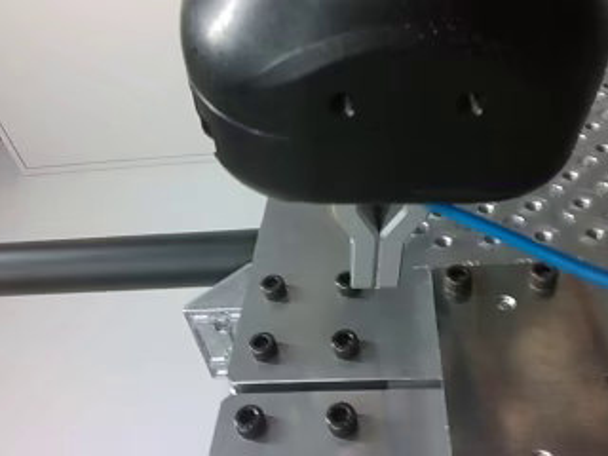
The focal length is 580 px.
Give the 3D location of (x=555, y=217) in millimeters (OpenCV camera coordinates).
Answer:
(107, -4, 240)

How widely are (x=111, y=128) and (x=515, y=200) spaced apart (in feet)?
4.75

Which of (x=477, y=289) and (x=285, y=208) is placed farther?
(x=285, y=208)

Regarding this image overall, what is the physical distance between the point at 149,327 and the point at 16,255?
35.47 inches

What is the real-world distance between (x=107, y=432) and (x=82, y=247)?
0.81 meters

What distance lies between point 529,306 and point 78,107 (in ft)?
4.95

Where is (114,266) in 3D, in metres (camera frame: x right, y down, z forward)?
(-0.100, 0.021, 0.313)

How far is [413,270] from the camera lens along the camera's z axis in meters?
0.23

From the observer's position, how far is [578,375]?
17.7 centimetres

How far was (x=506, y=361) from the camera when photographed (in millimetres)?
185

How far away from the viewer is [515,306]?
20.2cm

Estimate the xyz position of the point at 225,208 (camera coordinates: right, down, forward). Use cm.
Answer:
(-19.2, -4.8, 142.1)

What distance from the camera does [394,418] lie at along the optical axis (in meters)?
0.18

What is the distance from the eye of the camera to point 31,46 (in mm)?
1420

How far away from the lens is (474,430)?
16.8 centimetres

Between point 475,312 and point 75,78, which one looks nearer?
point 475,312

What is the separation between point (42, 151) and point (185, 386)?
893mm

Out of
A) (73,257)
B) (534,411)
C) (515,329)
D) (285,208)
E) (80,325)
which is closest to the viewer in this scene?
(534,411)

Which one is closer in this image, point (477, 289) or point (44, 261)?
point (477, 289)

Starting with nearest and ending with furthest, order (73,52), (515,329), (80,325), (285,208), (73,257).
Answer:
(515,329) → (285,208) → (73,257) → (80,325) → (73,52)

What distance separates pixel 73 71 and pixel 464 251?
1.42m

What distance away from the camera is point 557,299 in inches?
7.93

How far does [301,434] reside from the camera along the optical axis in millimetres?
183
